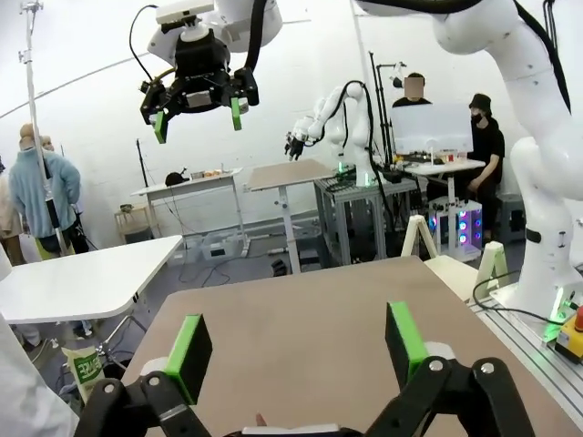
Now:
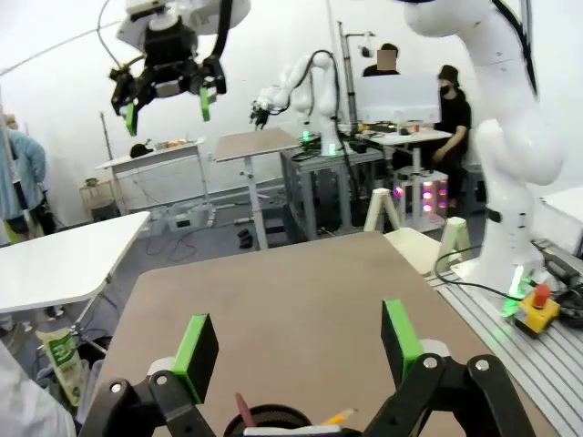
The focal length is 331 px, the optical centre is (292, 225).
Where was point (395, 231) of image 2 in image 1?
[433, 259]
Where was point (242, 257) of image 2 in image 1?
[274, 280]
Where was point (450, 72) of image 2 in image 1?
[482, 100]
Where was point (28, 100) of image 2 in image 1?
[64, 124]
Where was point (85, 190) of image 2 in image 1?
[119, 216]
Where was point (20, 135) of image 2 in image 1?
[55, 156]
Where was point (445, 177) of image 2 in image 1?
[480, 207]
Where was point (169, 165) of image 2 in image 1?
[205, 194]
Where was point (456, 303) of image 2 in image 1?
[496, 329]
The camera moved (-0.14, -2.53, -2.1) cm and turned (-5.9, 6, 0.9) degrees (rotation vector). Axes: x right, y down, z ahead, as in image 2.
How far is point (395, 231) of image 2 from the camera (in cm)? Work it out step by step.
Same point in image 1: (433, 259)
Lens distortion: too large to triangulate
Depth ≈ 125.2 cm
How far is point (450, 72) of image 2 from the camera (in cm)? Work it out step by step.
Same point in image 1: (482, 100)
Lens distortion: too large to triangulate
Depth ≈ 258.0 cm
